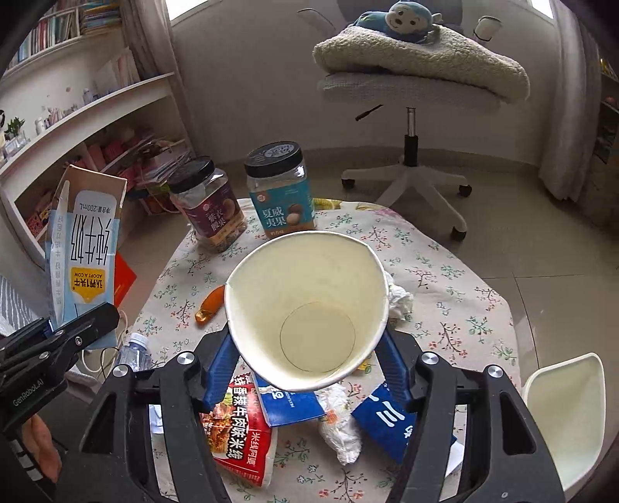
Question: Estimate depth: the point at column 342, row 101.
Answer: Roughly 49cm.

Question: distance from camera to the point at column 502, row 323?
Answer: Roughly 24cm.

Question: Guess how far the point at column 270, row 204 is from the lens.
Answer: Roughly 37cm.

Question: If you measured from the camera, would the point at column 384, row 199 or the point at column 124, row 159 be closer?
Answer: The point at column 384, row 199.

Question: Depth reading at the point at column 294, row 117?
Answer: Roughly 109cm.

Question: What's the range from the camera to the point at column 377, row 154?
Answer: Roughly 115cm.

Question: In the actual world, the point at column 384, row 199 is how far from the point at column 342, row 101?
Answer: Roughly 37cm.

Question: Quick check: how far is the point at column 270, row 204 from the point at column 377, row 154?
Answer: Roughly 99cm.

